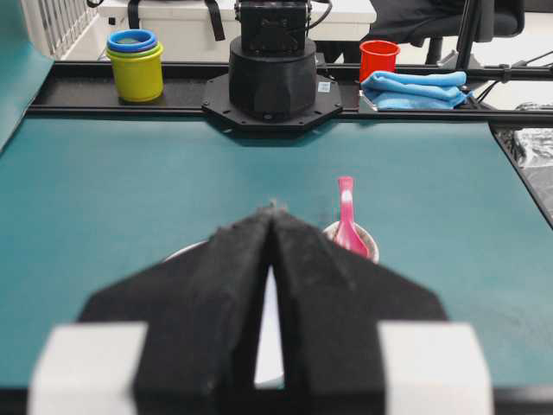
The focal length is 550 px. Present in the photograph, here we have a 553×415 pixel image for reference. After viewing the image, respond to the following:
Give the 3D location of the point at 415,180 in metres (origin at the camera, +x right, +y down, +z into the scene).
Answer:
(0.182, -0.029, 0.675)

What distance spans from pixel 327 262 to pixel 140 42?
78.9 centimetres

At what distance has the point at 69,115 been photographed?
77.9 cm

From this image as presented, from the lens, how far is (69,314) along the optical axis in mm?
482

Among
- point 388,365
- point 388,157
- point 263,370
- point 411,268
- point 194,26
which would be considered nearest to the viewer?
point 388,365

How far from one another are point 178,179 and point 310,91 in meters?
0.242

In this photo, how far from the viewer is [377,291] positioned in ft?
0.245

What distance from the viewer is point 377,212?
61.9cm

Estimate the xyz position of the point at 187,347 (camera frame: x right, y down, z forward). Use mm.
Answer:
(-9, 17, 63)

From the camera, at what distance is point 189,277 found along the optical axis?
0.256 ft

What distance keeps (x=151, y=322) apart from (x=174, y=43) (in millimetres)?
1244

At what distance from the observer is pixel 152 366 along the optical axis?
0.060m

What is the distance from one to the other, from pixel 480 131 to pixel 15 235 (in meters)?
0.621

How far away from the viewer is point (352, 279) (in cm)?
7.8

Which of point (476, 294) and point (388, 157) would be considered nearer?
point (476, 294)

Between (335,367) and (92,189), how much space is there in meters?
0.614

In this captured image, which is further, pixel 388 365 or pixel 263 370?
pixel 263 370

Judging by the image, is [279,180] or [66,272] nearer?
[66,272]

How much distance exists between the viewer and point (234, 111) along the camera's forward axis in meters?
0.765

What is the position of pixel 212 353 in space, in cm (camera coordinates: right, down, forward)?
(-0.6, 1.7, 6.2)

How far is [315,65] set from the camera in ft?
2.565

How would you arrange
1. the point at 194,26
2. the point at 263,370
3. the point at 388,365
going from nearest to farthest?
1. the point at 388,365
2. the point at 263,370
3. the point at 194,26
